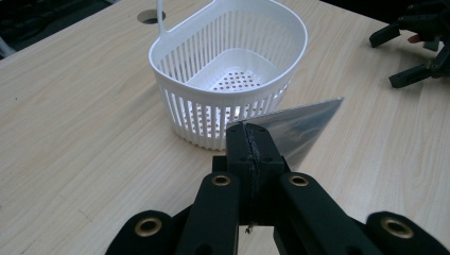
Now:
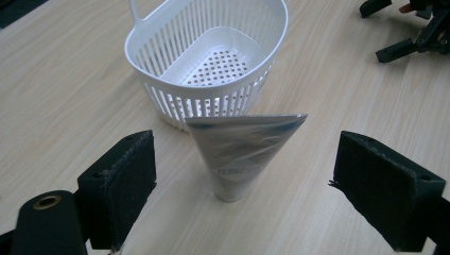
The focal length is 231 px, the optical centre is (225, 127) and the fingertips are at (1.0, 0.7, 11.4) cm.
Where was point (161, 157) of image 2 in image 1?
[173, 172]
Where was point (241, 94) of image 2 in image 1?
[261, 106]
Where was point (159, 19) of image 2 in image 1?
[183, 33]
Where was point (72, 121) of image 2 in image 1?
[84, 132]
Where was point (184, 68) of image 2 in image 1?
[200, 85]
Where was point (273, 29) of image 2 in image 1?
[289, 50]
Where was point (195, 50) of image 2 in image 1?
[212, 69]
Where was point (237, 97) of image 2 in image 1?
[256, 109]
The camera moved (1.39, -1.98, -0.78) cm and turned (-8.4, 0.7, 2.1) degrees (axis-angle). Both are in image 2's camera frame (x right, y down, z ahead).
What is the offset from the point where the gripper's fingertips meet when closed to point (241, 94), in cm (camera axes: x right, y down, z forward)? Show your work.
In image 1: (261, 106)
Lens distortion: small
With the camera's turn undone = (261, 106) rotated by (8.4, -0.7, -2.1) degrees = (258, 70)
Disparity in y = 70 - 94 = -24 px
Pixels from centre = 70 - 127 = -57 px
Depth = (focal length × move down - pixels from centre × move ahead) / disparity = (231 × (-1.98) - (-57) × (-0.78)) / (-24) = (-457.38 - 44.46) / (-24) = -501.84 / (-24) = 20.9 cm
Right of the camera = (x - centre x) × depth / focal length = (241 - 225) × 20.9 / 231 = 1.4 cm
Down from the camera = (y - centre y) × depth / focal length = (94 - 127) × 20.9 / 231 = -3.0 cm
From the fingertips = (right, down, depth) - fingertips = (1.4, -3.0, 20.9) - (1.0, 0.7, 11.4) = (0.4, -3.7, 9.5) cm
Between the fingers? no
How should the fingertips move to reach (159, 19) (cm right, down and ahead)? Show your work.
In image 1: (183, 33)
Lens distortion: small
With the camera's turn undone = (183, 33) rotated by (8.4, -0.7, -2.1) degrees = (172, -8)
Disparity in y = -8 - 19 = -27 px
Pixels from centre = -8 - 127 = -135 px
Depth = (focal length × move down - pixels from centre × move ahead) / disparity = (231 × (-1.98) - (-135) × (-0.78)) / (-27) = (-457.38 - 105.3) / (-27) = -562.68 / (-27) = 20.8 cm
Right of the camera = (x - centre x) × depth / focal length = (159 - 225) × 20.8 / 231 = -5.9 cm
Down from the camera = (y - centre y) × depth / focal length = (19 - 127) × 20.8 / 231 = -9.7 cm
From the fingertips = (right, down, depth) - fingertips = (-5.9, -9.7, 20.8) - (1.0, 0.7, 11.4) = (-6.9, -10.4, 9.4) cm
Between the fingers? no
